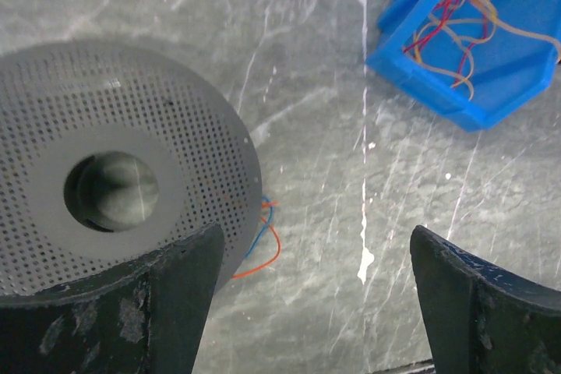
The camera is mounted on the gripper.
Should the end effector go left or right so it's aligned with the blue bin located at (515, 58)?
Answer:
Right, that's it.
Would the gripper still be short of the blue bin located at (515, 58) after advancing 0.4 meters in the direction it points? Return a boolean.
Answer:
false
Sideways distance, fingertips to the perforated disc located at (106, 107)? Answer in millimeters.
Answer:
142 millimeters left, approximately.
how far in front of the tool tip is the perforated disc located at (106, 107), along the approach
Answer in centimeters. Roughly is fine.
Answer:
About 10 centimeters.
